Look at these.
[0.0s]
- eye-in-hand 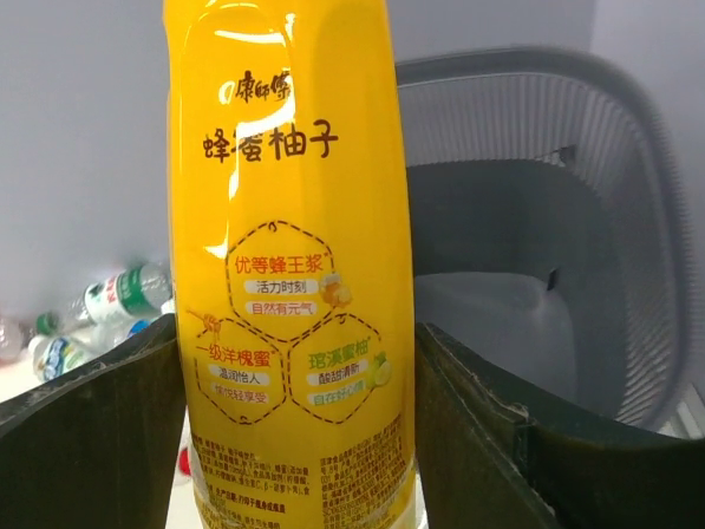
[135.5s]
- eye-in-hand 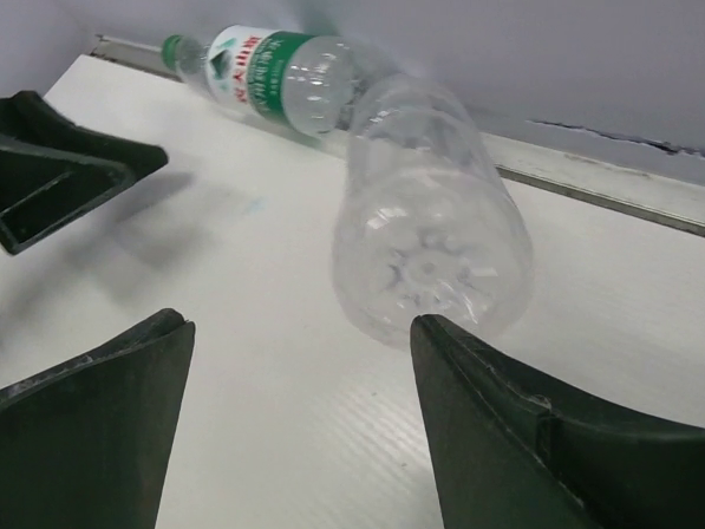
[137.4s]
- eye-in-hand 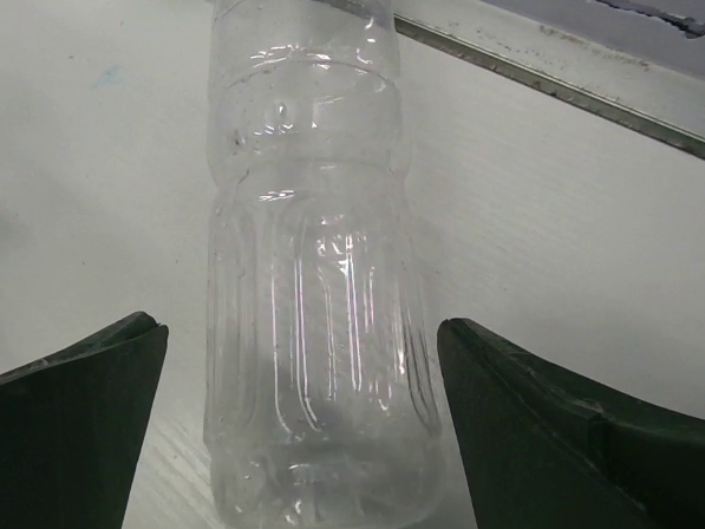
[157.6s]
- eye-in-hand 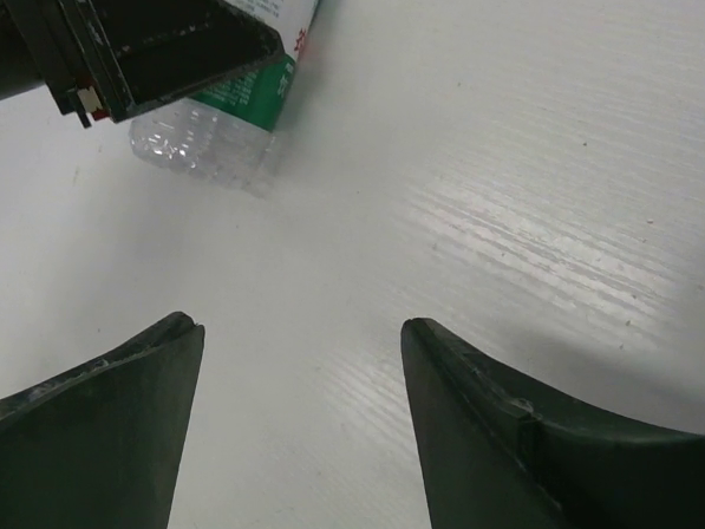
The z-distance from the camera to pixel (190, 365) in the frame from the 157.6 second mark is 138 mm.
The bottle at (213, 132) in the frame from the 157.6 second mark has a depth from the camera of 242 mm.
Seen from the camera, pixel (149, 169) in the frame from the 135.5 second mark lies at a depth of 373 mm.
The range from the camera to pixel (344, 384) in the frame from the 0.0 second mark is 105 mm.
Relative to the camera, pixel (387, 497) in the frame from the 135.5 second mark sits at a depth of 229 mm.
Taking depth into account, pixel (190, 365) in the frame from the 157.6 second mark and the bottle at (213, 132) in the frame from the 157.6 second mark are 141 mm apart.
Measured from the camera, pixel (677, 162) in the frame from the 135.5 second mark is 258 mm away.
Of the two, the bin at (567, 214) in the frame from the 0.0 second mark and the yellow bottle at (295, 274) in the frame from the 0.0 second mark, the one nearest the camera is the yellow bottle.
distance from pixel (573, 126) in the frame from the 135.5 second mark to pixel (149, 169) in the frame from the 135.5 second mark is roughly 286 mm
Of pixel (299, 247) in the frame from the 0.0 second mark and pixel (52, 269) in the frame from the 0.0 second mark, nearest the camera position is pixel (299, 247) in the frame from the 0.0 second mark.
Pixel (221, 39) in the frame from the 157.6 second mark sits 214 mm from the camera.
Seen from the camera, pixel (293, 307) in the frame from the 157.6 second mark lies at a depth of 259 mm.
